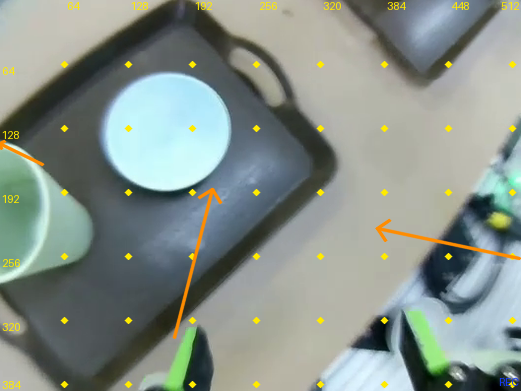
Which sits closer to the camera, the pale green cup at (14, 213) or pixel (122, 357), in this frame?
the pale green cup at (14, 213)
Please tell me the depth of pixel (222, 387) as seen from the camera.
34.0 centimetres
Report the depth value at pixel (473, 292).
61.7 centimetres
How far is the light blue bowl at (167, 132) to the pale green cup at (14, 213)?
16.1 centimetres
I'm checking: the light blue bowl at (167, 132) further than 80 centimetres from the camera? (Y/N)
N
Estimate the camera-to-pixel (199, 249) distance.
35.6 centimetres
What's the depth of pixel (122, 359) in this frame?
30.9 centimetres
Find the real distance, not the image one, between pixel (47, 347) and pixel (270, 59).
38.7 centimetres
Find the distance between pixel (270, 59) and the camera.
37.1 centimetres
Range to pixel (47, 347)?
29.8 centimetres
